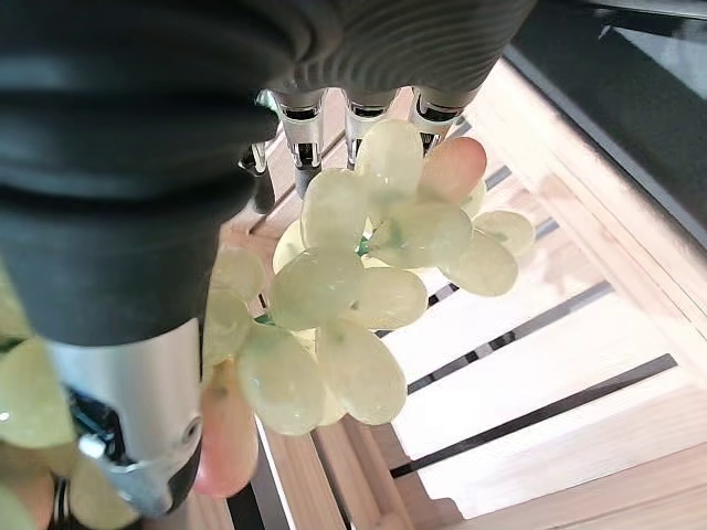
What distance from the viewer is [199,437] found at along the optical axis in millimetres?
79

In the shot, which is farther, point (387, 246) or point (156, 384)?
point (387, 246)

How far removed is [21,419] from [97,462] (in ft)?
0.085

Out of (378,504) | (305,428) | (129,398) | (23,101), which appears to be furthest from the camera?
(378,504)

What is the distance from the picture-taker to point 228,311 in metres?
0.095

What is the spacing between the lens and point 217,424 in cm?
9.5

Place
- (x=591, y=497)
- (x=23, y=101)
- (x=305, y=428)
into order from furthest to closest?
(x=591, y=497), (x=305, y=428), (x=23, y=101)

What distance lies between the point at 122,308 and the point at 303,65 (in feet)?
0.195

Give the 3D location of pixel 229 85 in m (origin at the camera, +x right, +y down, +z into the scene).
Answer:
(-0.016, -0.030, 0.054)

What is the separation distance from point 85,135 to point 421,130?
0.379ft

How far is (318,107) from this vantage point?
0.126 m

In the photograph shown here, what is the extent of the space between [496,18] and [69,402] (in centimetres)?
10.9

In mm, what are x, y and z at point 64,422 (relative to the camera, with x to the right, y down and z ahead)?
(-58, 30, 74)

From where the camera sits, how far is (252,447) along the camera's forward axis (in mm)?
105

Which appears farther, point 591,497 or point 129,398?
point 591,497

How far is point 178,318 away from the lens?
0.062 metres

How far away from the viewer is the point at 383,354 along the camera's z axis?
109 millimetres

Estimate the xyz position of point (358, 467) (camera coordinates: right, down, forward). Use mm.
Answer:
(25, 210, 392)

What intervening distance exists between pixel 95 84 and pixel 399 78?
70 millimetres

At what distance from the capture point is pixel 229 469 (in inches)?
3.88

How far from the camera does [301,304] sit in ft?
0.330

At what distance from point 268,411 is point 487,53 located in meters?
0.106

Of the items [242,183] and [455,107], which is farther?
[455,107]
